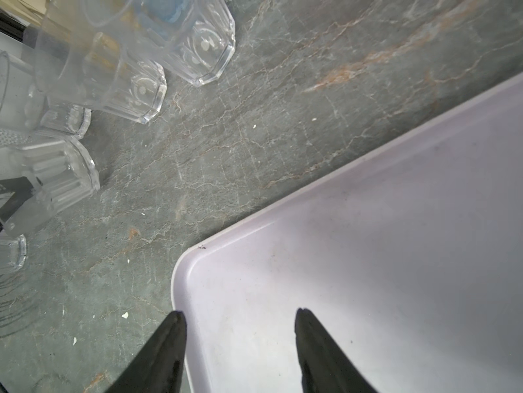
Q1. Check the distance from my fingertips to the tray at (408, 238). Answer in cm. A rough figure will do.
A1. The gap is 10cm.

